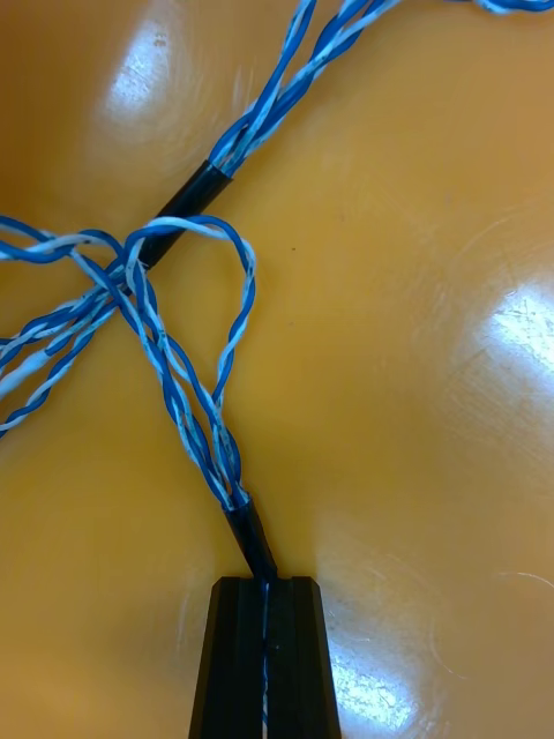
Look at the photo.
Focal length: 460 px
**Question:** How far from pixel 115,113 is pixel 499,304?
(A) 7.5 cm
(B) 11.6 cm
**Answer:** A

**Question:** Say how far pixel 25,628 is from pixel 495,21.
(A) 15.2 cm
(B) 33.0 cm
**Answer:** A

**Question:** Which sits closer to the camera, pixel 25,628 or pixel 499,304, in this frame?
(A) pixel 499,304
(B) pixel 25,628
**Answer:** A

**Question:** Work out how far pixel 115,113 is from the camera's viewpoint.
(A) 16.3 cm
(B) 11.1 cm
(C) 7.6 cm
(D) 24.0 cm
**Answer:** C

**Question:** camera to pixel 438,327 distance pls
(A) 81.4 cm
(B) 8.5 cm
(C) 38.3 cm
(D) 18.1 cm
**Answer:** B

